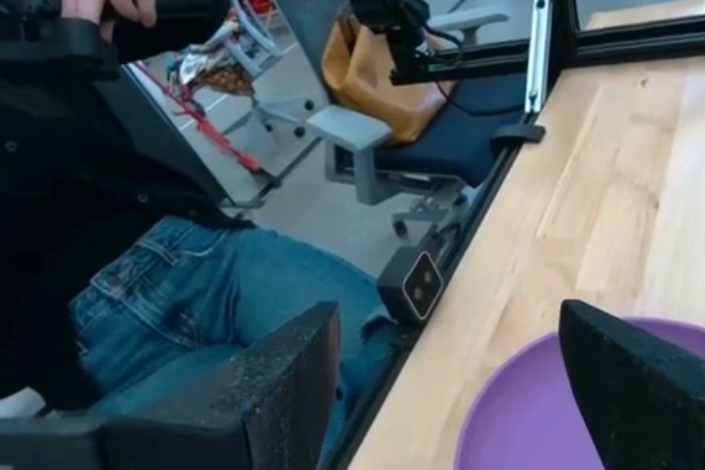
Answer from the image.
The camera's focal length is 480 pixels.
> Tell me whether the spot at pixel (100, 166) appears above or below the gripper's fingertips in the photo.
The spot at pixel (100, 166) appears above the gripper's fingertips in the photo.
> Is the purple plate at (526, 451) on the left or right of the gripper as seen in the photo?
Easy: right.
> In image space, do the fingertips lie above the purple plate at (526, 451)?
Yes.
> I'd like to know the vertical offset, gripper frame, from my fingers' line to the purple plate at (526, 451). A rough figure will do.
Shift 6 inches down to line up.
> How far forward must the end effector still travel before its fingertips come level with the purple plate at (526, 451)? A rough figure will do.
About 5 inches, forward only.
